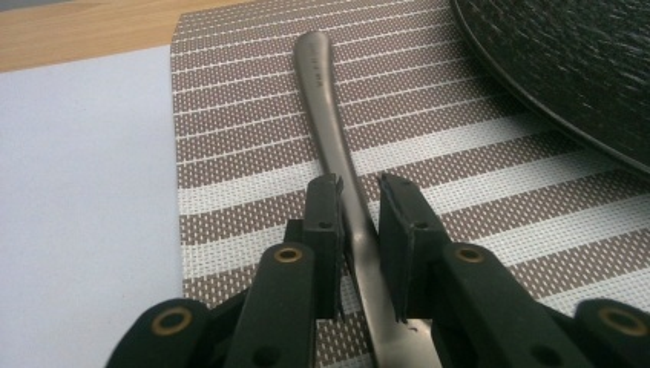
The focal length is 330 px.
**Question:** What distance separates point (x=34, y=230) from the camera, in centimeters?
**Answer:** 11.4 centimeters

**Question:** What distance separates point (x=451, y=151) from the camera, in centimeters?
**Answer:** 12.8 centimeters

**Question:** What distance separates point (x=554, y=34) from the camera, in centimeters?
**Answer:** 13.9 centimeters

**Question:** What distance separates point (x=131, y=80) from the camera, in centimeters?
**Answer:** 15.1 centimeters

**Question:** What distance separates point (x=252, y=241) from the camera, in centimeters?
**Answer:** 11.0 centimeters

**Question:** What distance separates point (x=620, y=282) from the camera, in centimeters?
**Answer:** 10.1 centimeters

